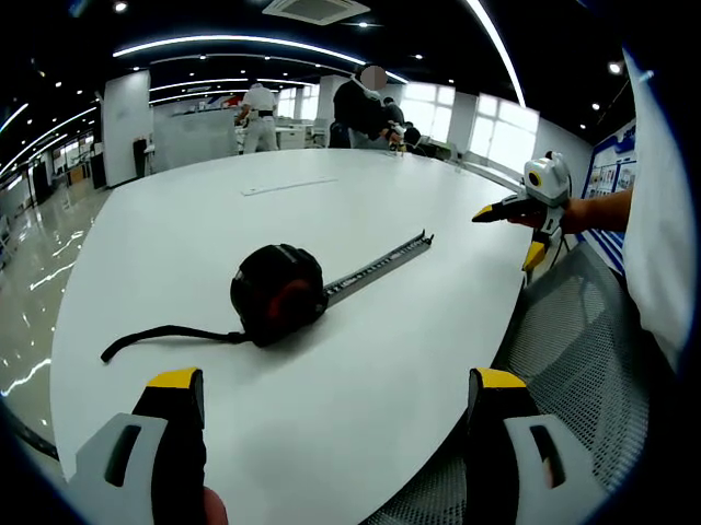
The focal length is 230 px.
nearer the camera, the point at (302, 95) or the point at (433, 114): The point at (433, 114).
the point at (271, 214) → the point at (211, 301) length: 244 millimetres.
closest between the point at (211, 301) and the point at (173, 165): The point at (211, 301).
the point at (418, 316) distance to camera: 262 millimetres.
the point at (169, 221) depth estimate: 375 millimetres.
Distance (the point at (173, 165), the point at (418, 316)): 1159 millimetres.
